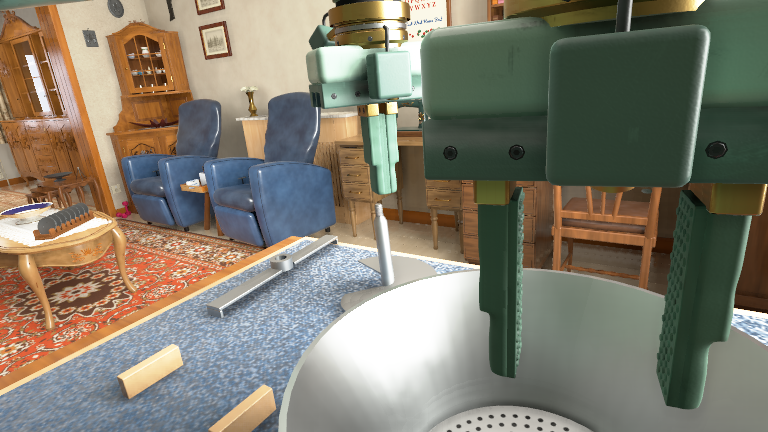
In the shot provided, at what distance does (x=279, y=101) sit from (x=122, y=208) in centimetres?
237.8

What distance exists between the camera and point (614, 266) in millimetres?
2524

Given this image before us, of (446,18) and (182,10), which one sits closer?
(446,18)

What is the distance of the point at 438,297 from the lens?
272 millimetres

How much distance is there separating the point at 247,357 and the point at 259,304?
0.328 ft

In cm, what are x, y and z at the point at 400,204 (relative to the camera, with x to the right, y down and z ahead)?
(13.4, -9.4, 348.8)

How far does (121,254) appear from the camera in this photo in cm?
263.0

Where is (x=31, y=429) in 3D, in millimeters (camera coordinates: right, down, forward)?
(-271, 164, 330)

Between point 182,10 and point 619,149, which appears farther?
point 182,10

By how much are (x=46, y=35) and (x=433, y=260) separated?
5072 mm

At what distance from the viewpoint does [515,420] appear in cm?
25.2

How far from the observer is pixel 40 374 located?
15.62 inches

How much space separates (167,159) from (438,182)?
2.328m

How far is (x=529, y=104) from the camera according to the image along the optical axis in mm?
126

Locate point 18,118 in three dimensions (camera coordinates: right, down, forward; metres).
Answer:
(-5.477, -1.461, 6.428)

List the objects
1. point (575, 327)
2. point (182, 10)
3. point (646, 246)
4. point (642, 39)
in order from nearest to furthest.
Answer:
point (642, 39), point (575, 327), point (646, 246), point (182, 10)

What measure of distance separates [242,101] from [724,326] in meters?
4.514

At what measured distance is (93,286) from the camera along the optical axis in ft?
9.407

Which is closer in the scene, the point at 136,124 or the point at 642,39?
the point at 642,39

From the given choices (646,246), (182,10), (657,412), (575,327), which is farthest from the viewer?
(182,10)

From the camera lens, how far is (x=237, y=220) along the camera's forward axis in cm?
310.8

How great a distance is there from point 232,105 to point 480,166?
4.602 metres

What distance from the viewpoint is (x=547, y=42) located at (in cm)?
11.9
